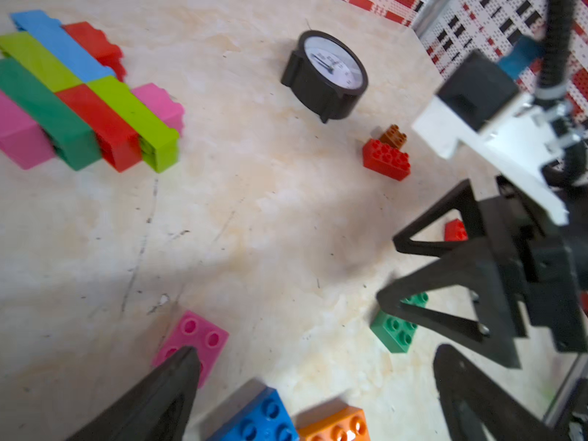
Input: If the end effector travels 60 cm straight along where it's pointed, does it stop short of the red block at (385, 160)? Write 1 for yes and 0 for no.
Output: 0
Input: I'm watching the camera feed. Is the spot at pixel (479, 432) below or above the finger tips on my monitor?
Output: below
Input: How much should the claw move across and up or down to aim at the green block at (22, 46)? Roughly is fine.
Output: 19 cm left, then 11 cm up
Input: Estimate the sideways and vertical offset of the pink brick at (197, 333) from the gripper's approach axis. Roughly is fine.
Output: 7 cm left, then 4 cm down
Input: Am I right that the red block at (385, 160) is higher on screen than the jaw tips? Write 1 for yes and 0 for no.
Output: 1
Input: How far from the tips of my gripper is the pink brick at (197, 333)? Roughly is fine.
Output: 10 cm
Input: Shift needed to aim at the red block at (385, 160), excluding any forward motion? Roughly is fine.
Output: 9 cm right, then 1 cm up
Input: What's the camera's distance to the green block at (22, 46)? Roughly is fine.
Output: 16 cm
